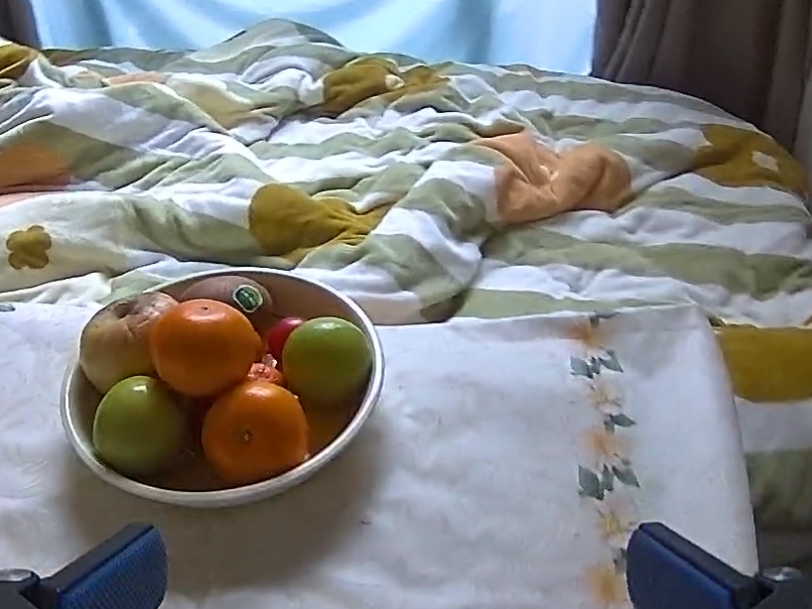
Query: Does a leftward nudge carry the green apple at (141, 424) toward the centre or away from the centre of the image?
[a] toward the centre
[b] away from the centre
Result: [b]
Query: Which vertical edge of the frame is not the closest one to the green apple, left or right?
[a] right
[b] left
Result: [a]
